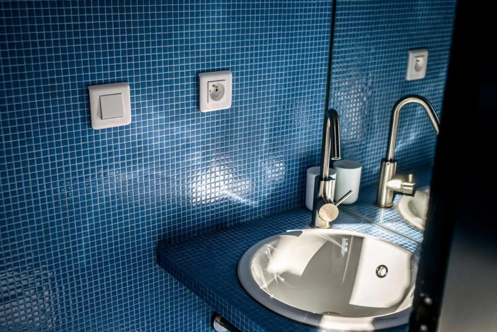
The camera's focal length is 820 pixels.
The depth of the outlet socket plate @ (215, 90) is 1.65 m.
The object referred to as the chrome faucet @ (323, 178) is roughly 0.24 m long.
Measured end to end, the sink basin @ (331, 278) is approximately 0.36 m.
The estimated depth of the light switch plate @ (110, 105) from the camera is 1.52 m.
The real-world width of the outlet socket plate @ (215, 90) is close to 0.08 m.
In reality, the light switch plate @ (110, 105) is 0.08 m wide.
